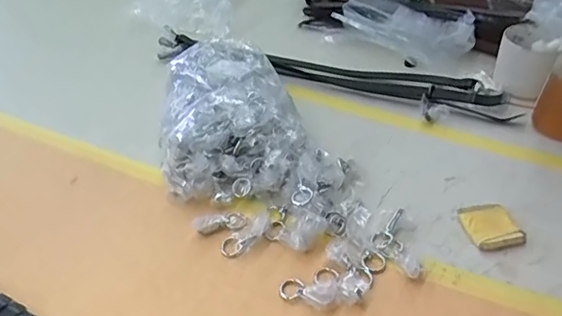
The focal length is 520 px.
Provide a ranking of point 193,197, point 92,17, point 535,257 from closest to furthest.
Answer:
point 535,257 → point 193,197 → point 92,17

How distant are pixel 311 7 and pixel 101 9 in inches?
13.59

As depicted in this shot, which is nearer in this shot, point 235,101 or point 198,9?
point 235,101

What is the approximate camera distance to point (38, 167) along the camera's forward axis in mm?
596

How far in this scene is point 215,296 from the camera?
1.484 ft

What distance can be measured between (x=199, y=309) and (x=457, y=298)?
220mm

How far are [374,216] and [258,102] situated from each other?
183mm

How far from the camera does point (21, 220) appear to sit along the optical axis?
536 mm

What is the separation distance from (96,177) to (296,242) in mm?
250

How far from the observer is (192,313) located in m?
0.439

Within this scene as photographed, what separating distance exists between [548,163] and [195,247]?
40.1 centimetres

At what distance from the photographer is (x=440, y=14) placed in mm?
774

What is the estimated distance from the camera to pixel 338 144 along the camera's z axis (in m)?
0.621

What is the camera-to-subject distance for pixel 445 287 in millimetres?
452

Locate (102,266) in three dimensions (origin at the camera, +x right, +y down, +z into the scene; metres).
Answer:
(-0.168, 0.102, 0.485)

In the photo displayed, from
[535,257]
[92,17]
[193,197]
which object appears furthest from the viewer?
[92,17]

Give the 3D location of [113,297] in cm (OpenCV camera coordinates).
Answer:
(-14.9, 12.4, 45.7)

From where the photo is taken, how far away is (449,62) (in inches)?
29.01

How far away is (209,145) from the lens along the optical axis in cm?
54.4

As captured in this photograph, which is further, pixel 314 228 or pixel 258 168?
pixel 258 168

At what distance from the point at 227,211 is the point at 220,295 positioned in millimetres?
103

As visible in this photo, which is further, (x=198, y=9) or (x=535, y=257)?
(x=198, y=9)

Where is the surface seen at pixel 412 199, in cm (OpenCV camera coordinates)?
(13.6, 4.3, 53.6)
